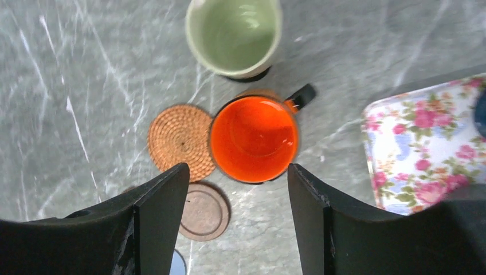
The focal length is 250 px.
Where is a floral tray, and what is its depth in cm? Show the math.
Location: (426, 144)
Opposite edges: (419, 90), (444, 195)
Size in pixels = √((444 − 419)² + (195 − 90)²) = 108 px
Actual size ≈ 13.6 cm
Distance = focal length × actual size / size in pixels = 250 × 13.6 / 108 = 31.5 cm
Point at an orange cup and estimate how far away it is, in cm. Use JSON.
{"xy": [254, 132], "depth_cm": 31.4}
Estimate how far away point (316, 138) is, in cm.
32.2
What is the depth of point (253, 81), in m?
0.32
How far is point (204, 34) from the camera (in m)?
0.26
